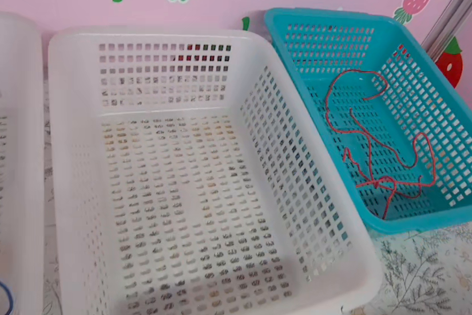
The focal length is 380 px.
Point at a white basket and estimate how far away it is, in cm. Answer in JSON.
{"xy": [214, 241], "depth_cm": 43.1}
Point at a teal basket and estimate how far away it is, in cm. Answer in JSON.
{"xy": [325, 43], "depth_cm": 62.9}
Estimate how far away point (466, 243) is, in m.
0.543
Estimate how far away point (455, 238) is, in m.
0.544
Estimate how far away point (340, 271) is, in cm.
37.7
